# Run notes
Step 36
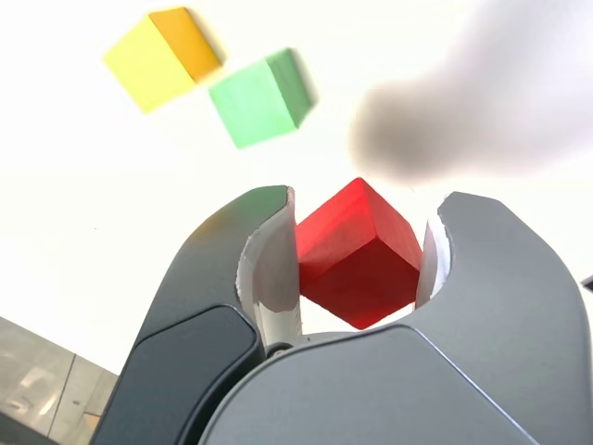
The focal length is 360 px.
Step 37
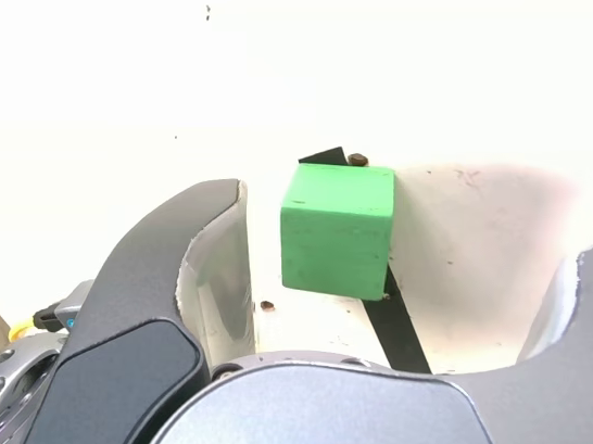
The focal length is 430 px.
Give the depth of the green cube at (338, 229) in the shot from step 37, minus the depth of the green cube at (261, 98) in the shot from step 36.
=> -30mm
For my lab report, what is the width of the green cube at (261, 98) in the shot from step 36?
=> ~38mm
